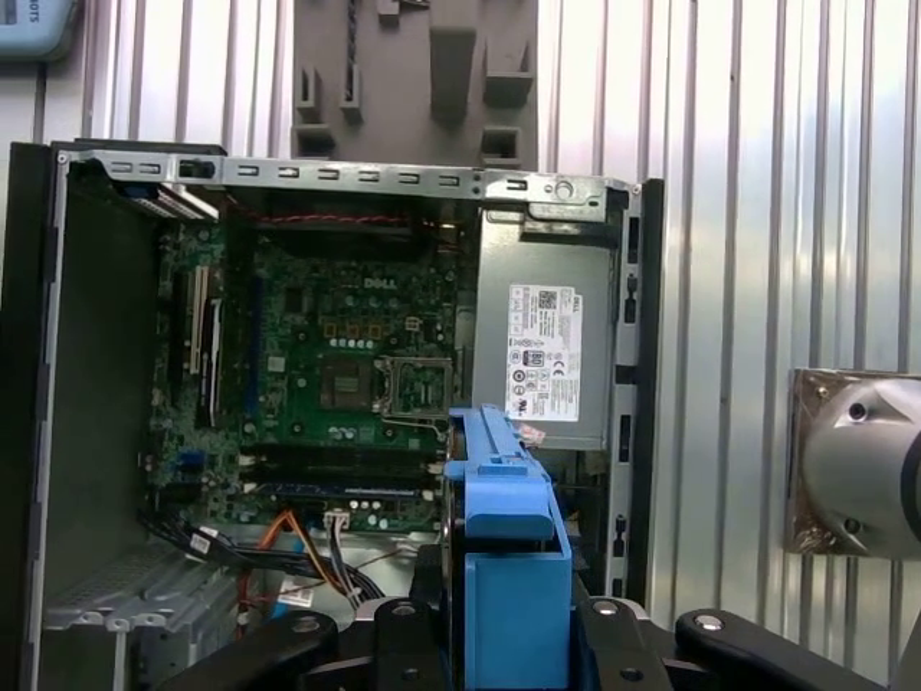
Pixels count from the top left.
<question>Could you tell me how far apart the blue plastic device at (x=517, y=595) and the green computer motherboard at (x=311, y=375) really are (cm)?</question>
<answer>~37.6 cm</answer>
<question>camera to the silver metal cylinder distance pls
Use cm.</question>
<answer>~43.3 cm</answer>
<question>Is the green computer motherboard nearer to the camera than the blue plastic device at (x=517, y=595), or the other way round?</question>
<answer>the blue plastic device</answer>
